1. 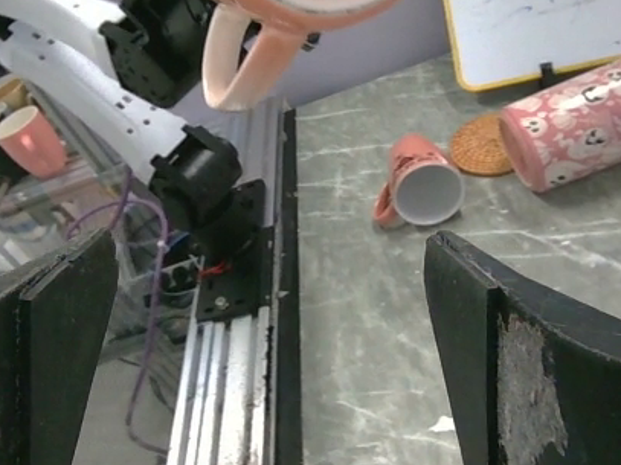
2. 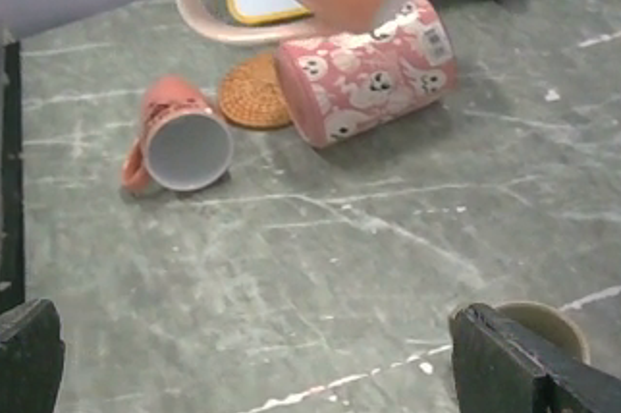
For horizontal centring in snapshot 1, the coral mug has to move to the left.
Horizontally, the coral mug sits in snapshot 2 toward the left.
